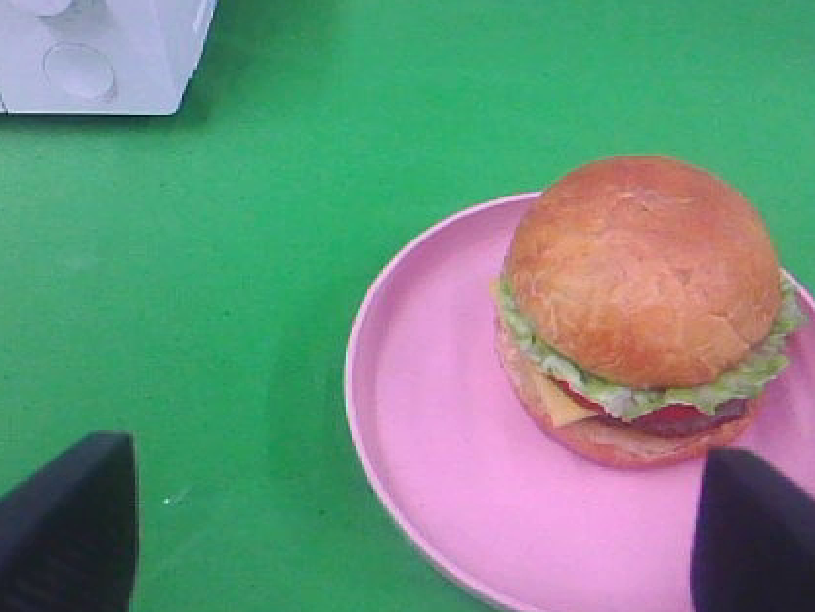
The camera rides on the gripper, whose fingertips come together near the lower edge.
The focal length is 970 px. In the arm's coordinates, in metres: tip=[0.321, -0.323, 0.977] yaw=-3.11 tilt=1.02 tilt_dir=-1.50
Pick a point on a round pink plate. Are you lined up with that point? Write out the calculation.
Round pink plate: pixel (446, 446)
Going straight down, the gripper lands: below the image
Error right in the image ≈ -0.005 m
Error up in the image ≈ 0.138 m
Image right, in the arm's axes = (cos(yaw), sin(yaw)) = (cos(-3.11), sin(-3.11)) = (-1.000, -0.032)
Image up, in the arm's axes = (-sin(yaw), cos(yaw)) = (0.032, -1.000)
Move = error right × image right + error up × image up = -0.005 × (-1.000, -0.032) + 0.138 × (0.032, -1.000) = (0.009, -0.138) m
Target = tip + move = (0.321, -0.323) + (0.009, -0.138) = (0.330, -0.461) m
Length of the move = √(0.009² + (-0.138)²) = 0.138 m
Lined up (within 0.02 m)? 0.138 ≥ 0.02, so no
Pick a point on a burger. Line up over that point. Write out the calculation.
Burger: pixel (642, 280)
Going straight down, the gripper lands: below the image
Error right in the image ≈ 0.067 m
Error up in the image ≈ 0.164 m
Image right, in the arm's axes = (cos(yaw), sin(yaw)) = (cos(-3.11), sin(-3.11)) = (-1.000, -0.032)
Image up, in the arm's axes = (-sin(yaw), cos(yaw)) = (0.032, -1.000)
Move = error right × image right + error up × image up = 0.067 × (-1.000, -0.032) + 0.164 × (0.032, -1.000) = (-0.062, -0.166) m
Target = tip + move = (0.321, -0.323) + (-0.062, -0.166) = (0.259, -0.489) m
Length of the move = √((-0.062)² + (-0.166)²) = 0.177 m
Lined up before the move (within 0.02 m)? 0.177 ≥ 0.02, so no
